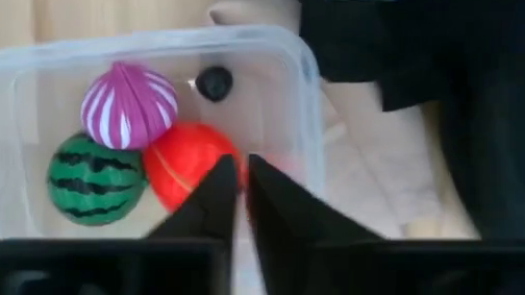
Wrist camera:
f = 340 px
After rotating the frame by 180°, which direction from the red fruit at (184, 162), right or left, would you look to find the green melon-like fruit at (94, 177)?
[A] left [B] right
[B] right
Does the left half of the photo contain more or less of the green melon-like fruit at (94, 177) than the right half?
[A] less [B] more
[B] more
